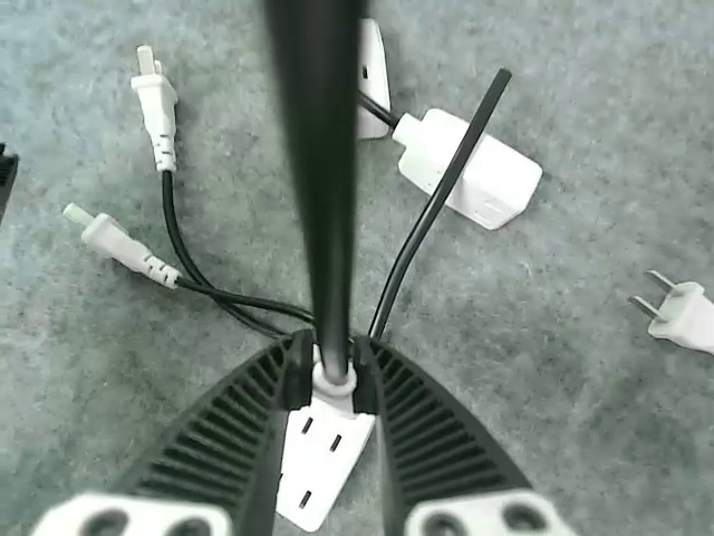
Camera distance of the spot at (61, 193)?
[1] 9.6 in [2] 5.3 in

1

When you look at this picture and think about how far things are from the camera, which would you say is nearer, the spot at (39, 207) or the spot at (646, 287)?
[1] the spot at (39, 207) [2] the spot at (646, 287)

2

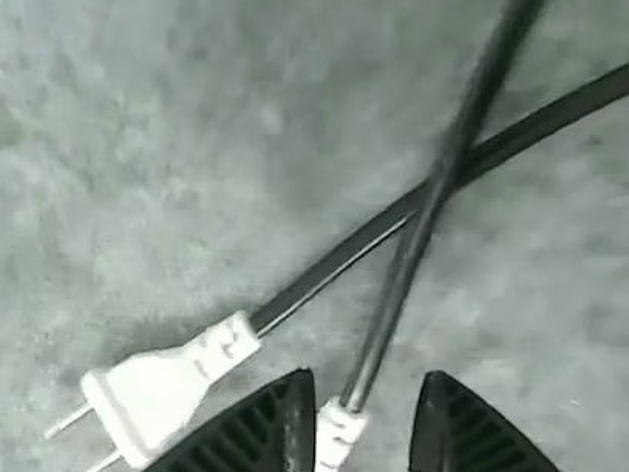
Camera distance of the spot at (45, 389)?
[1] 12.6 in [2] 7.0 in

2

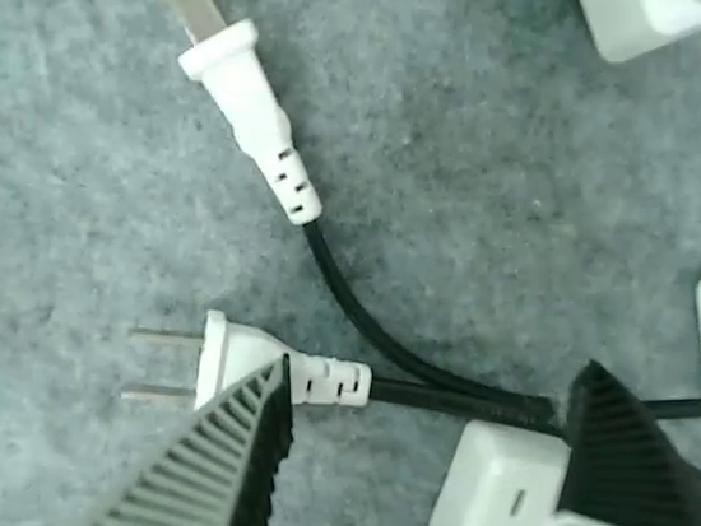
Camera distance of the spot at (616, 200)?
[1] 1.3 in [2] 8.6 in [3] 2.4 in [4] 4.5 in

4

